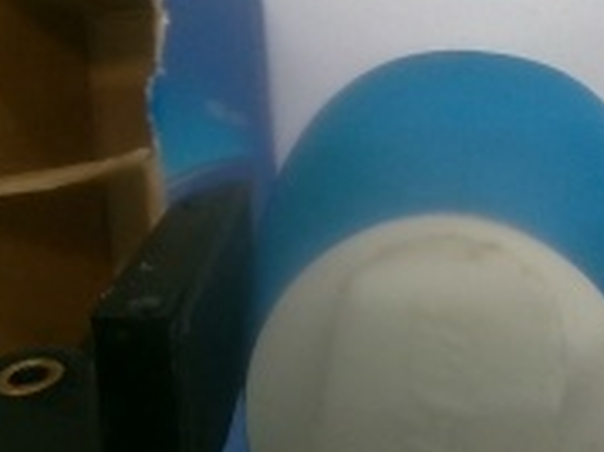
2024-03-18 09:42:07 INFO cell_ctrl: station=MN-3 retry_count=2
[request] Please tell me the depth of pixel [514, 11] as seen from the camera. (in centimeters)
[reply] The depth is 36.6 centimetres.
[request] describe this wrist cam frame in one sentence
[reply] A blurry close-up of a rounded blue object with an off-white front, next to a black block-like part and a torn, open cardboard box, against a pale background.
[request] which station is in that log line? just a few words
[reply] Station MN-3
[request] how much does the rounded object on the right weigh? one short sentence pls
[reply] Can't tell its weight from a photo.
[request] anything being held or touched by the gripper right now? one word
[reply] Nothing
